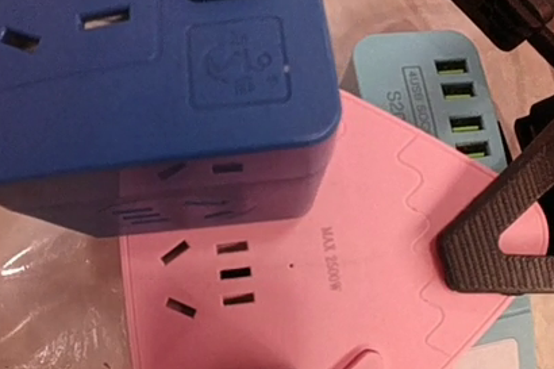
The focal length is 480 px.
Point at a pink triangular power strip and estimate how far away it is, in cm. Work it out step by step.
Pixel: (333, 295)
Opposite edges: (128, 299), (435, 261)
Size in the image = sqrt((435 - 128)^2 + (299 - 261)^2) = 309 px
Real size: about 7.6 cm
Distance = focal length * real size / size in the image = 480 * 7.6 / 309 = 11.8 cm
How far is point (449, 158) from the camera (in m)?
0.12
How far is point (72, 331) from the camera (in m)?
0.15
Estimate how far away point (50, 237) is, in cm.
15.2
